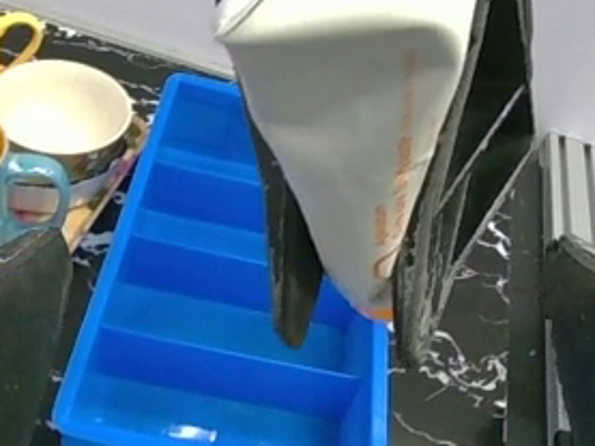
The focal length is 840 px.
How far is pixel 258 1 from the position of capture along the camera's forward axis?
11.8 cm

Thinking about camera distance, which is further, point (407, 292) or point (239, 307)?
point (239, 307)

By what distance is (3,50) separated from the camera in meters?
0.826

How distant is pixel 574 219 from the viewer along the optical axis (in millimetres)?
843

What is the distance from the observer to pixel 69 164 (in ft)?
2.139

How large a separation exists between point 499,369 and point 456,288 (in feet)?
0.274

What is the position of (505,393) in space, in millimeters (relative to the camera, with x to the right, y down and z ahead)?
(167, 135, 681)

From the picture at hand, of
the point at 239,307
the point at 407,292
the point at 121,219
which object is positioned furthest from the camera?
the point at 239,307

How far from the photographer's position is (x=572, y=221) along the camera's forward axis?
2.753ft

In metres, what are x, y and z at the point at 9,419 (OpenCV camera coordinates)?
(-0.042, 0.028, 0.125)

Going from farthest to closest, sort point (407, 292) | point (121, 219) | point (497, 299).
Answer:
1. point (497, 299)
2. point (121, 219)
3. point (407, 292)

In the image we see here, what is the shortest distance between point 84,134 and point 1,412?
1.864ft

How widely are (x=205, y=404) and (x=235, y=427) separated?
2.7 cm

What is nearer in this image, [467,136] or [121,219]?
[467,136]

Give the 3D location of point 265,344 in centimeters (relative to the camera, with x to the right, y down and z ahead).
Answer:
(-2.4, 9.2, 65.3)

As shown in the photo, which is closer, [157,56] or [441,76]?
[441,76]

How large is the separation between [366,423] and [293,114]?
0.428 metres

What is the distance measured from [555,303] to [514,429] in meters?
0.568

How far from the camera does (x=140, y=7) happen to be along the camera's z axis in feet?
3.012

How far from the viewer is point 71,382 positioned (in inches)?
19.96

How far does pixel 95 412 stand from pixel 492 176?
16.75 inches

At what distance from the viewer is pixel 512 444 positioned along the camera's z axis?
2.179ft

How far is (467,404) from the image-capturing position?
26.24 inches
